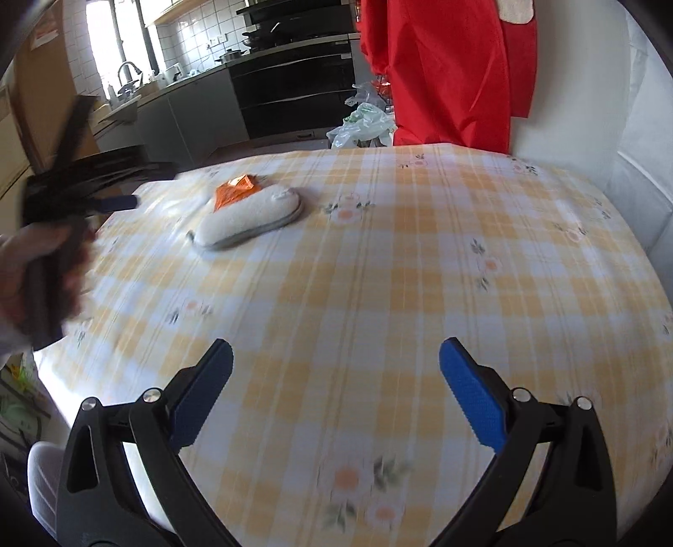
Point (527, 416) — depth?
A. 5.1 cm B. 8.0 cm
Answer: A
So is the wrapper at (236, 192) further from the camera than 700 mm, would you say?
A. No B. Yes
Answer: A
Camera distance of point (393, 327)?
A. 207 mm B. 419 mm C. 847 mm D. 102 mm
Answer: A
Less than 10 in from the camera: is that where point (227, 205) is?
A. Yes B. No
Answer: B
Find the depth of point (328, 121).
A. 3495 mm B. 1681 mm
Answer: B
